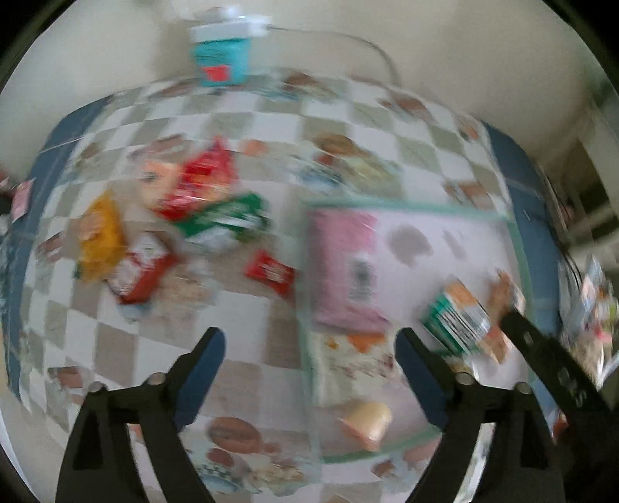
Looking at the gripper camera image, is the pink packet located at (342, 238) narrower than 30 mm?
no

Does the green packet located at (231, 222) appear to the left or to the right of the pink packet located at (342, 238) in the frame?
left

